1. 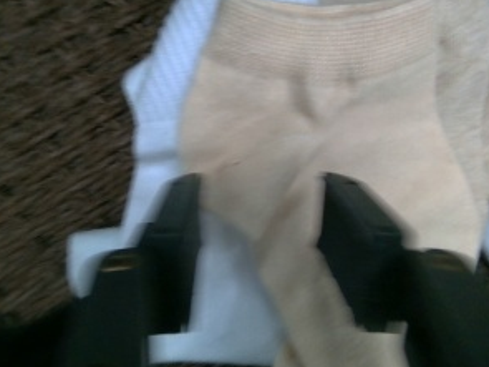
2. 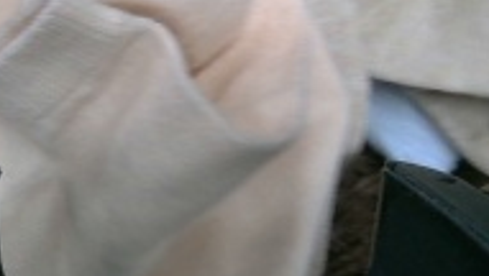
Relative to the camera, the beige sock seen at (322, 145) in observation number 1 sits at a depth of 117 mm.
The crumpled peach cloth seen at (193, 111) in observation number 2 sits 106 mm from the camera.
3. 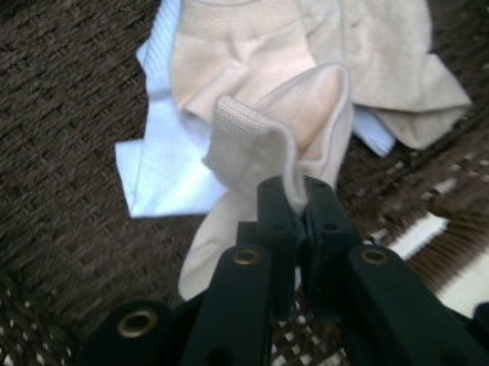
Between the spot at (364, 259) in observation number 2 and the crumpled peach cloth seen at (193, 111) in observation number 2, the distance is 113 mm.
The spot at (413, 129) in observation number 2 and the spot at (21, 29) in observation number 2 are 131 mm apart.
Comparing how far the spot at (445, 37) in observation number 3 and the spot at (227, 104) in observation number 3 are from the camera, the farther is the spot at (445, 37) in observation number 3.
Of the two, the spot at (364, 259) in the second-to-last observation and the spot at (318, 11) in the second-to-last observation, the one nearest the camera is the spot at (318, 11) in the second-to-last observation.
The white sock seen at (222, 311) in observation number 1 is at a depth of 133 mm.
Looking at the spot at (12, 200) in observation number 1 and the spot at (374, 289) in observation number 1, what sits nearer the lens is the spot at (374, 289) in observation number 1.
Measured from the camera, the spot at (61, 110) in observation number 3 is 215 mm away.
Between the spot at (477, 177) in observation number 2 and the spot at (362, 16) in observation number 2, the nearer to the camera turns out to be the spot at (362, 16) in observation number 2.
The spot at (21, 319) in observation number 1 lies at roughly 133 mm from the camera.
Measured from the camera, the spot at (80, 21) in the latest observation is 212 mm away.
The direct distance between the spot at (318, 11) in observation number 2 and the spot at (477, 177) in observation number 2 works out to 84 mm.
